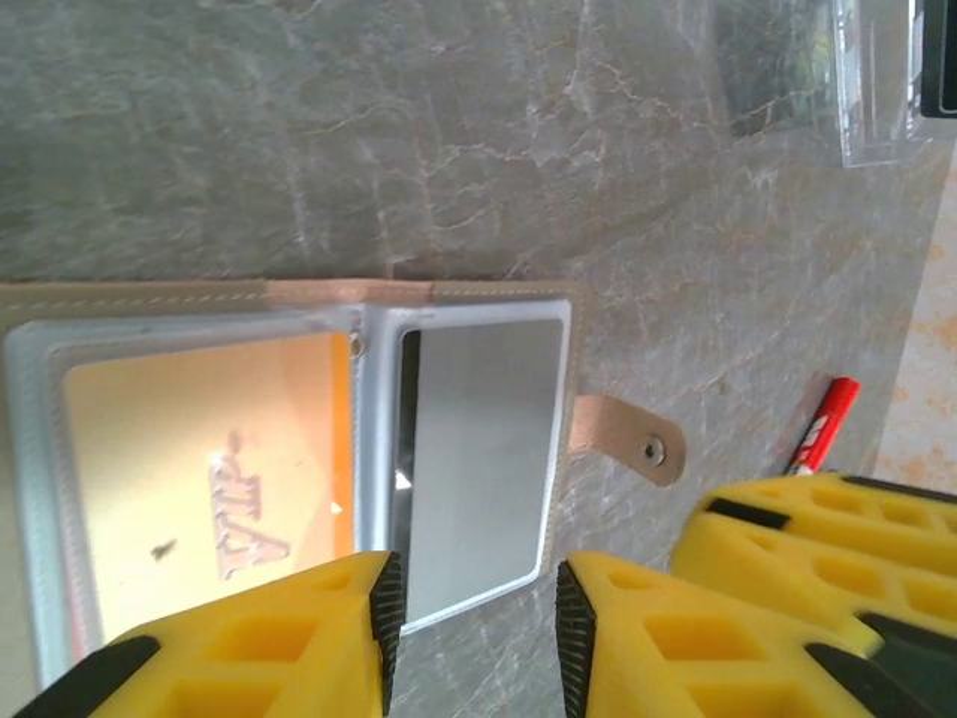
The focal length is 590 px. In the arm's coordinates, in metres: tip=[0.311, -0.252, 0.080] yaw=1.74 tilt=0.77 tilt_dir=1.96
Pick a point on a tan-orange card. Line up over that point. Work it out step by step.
Tan-orange card: pixel (214, 452)
Spot straight below the gripper: (310, 464)
Offset right in the image ≈ -0.021 m
Offset up in the image ≈ 0.010 m
Image right, in the arm's axes = (cos(yaw), sin(yaw)) = (cos(1.74), sin(1.74)) = (-0.168, 0.986)
Image up, in the arm's axes = (-sin(yaw), cos(yaw)) = (-0.986, -0.168)
Move = offset right × image right + offset up × image up = -0.021 × (-0.168, 0.986) + 0.010 × (-0.986, -0.168) = (-0.006, -0.022) m
Target = tip + move = (0.311, -0.252) + (-0.006, -0.022) = (0.305, -0.274) m
Distance to move = √((-0.006)² + (-0.022)²) = 0.023 m
Lined up before the move (within 0.02 m)? 0.023 ≥ 0.02, so no
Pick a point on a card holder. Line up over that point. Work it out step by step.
Card holder: pixel (456, 373)
Spot straight below the gripper: (310, 464)
Offset right in the image ≈ 0.043 m
Offset up in the image ≈ 0.011 m
Image right, in the arm's axes = (cos(yaw), sin(yaw)) = (cos(1.74), sin(1.74)) = (-0.168, 0.986)
Image up, in the arm's axes = (-sin(yaw), cos(yaw)) = (-0.986, -0.168)
Move = offset right × image right + offset up × image up = 0.043 × (-0.168, 0.986) + 0.011 × (-0.986, -0.168) = (-0.018, 0.041) m
Target = tip + move = (0.311, -0.252) + (-0.018, 0.041) = (0.293, -0.211) m
Distance to move = √((-0.018)² + 0.041²) = 0.045 m
Lined up before the move (within 0.02 m)? 0.045 ≥ 0.02, so no
